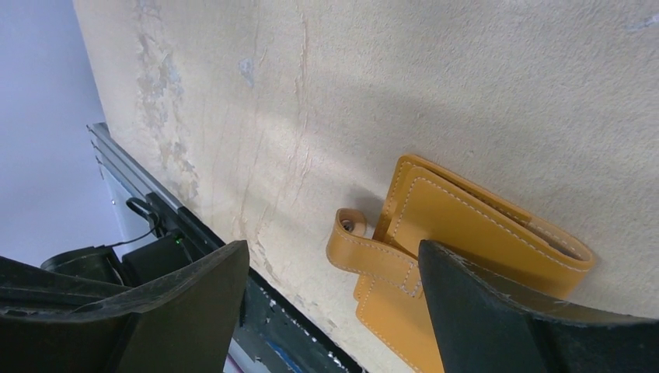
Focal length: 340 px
1. fingertips to the tan-orange card holder at x=440, y=209 under 12 centimeters? True or false?
True
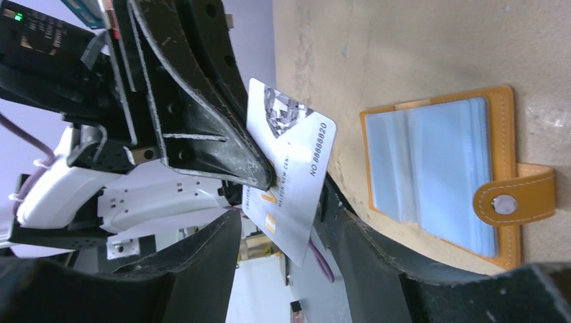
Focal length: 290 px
2. fingertips to the white card at x=292, y=131 under 2 centimeters? True or false?
False
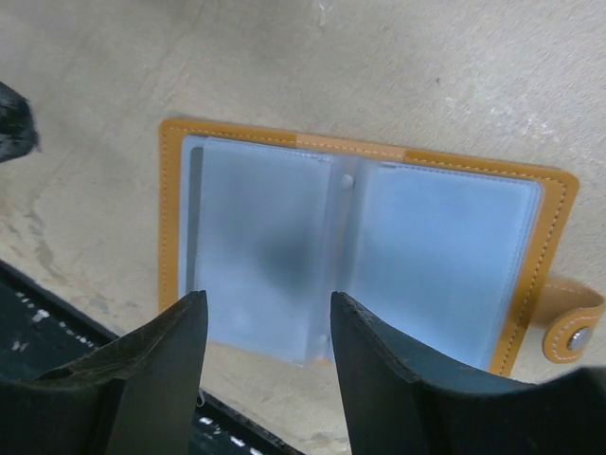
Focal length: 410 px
3. fingertips to the tan-orange card holder at x=305, y=215 under 2 centimeters? True or false?
False
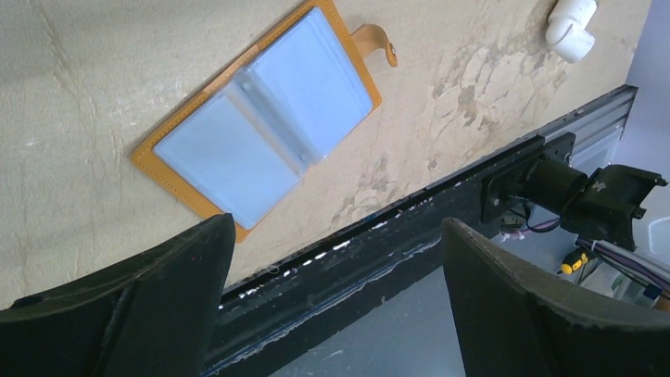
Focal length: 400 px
4. fingertips to the tan-orange card holder at x=369, y=39 under 10 centimeters? True or false?
False
